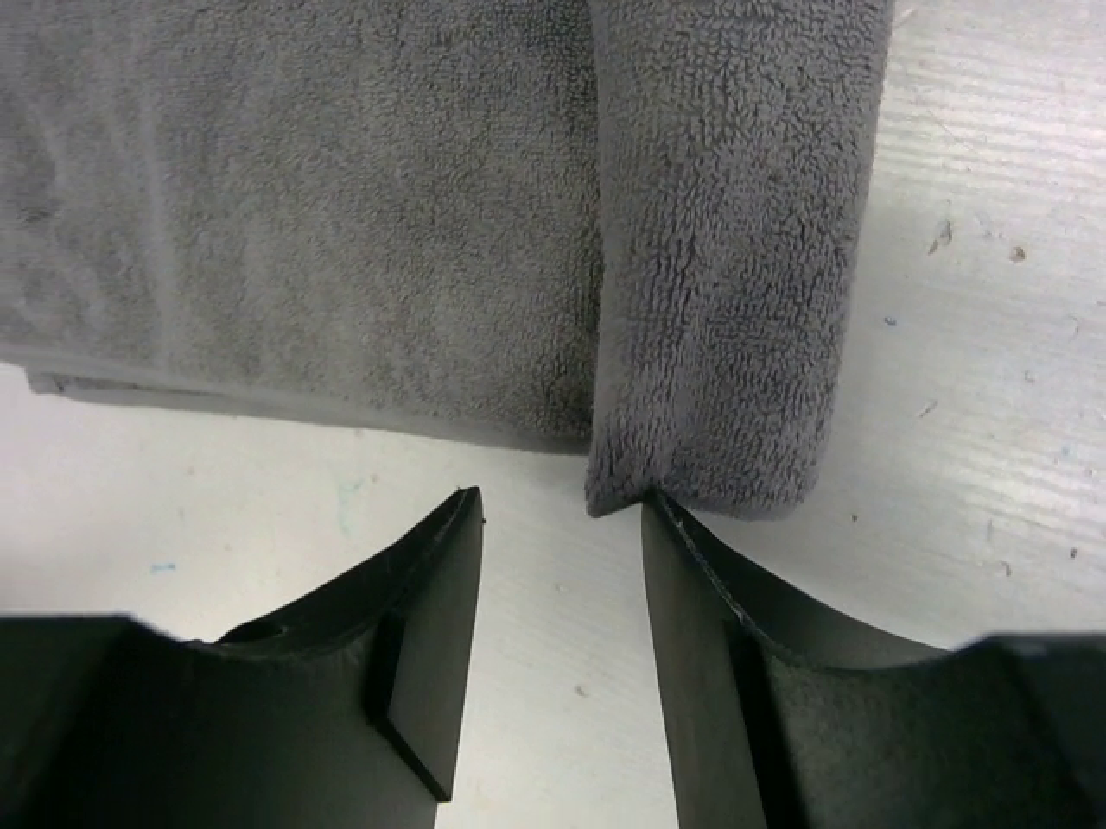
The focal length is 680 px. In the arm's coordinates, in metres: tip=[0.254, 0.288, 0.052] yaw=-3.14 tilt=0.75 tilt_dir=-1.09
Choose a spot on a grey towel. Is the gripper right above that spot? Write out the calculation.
Grey towel: at (336, 211)
Spot straight below the gripper: (625, 455)
Offset right in the image ≈ -0.075 m
Offset up in the image ≈ 0.066 m
Image right, in the arm's axes = (cos(yaw), sin(yaw)) = (cos(-3.14), sin(-3.14)) = (-1.000, -0.002)
Image up, in the arm's axes = (-sin(yaw), cos(yaw)) = (0.002, -1.000)
Move = offset right × image right + offset up × image up = -0.075 × (-1.000, -0.002) + 0.066 × (0.002, -1.000) = (0.075, -0.066) m
Target = tip + move = (0.254, 0.288) + (0.075, -0.066) = (0.329, 0.222) m
Length of the move = √(0.075² + (-0.066)²) = 0.100 m
Lined up (within 0.02 m)? 0.100 ≥ 0.02, so no
